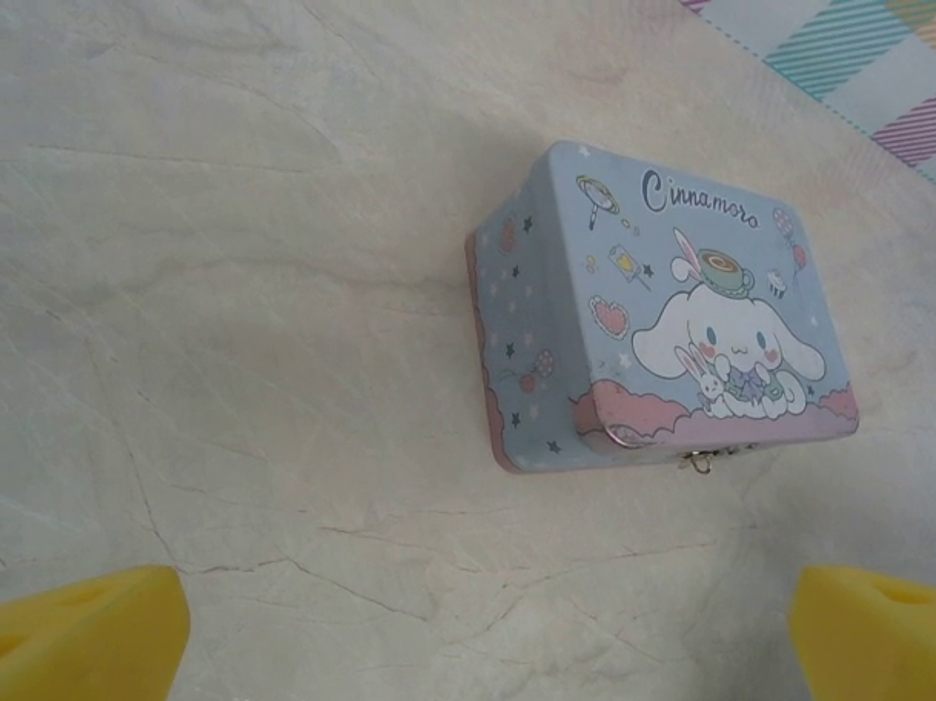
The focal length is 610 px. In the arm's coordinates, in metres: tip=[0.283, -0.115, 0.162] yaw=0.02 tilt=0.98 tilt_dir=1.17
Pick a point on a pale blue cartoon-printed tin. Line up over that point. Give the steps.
Pale blue cartoon-printed tin: pixel (653, 323)
Going straight down, the gripper lands at: (265, 616)
Offset right in the image ≈ 0.117 m
Offset up in the image ≈ 0.108 m
Image right, in the arm's axes = (cos(yaw), sin(yaw)) = (cos(0.02), sin(0.02)) = (1.000, 0.020)
Image up, in the arm's axes = (-sin(yaw), cos(yaw)) = (-0.020, 1.000)
Move = offset right × image right + offset up × image up = 0.117 × (1.000, 0.020) + 0.108 × (-0.020, 1.000) = (0.115, 0.110) m
Goal = tip + move = (0.283, -0.115) + (0.115, 0.110) = (0.398, -0.005) m
Length of the move = √(0.115² + 0.110²) = 0.159 m
Already lined up (within 0.02 m)? 0.159 ≥ 0.02, so no
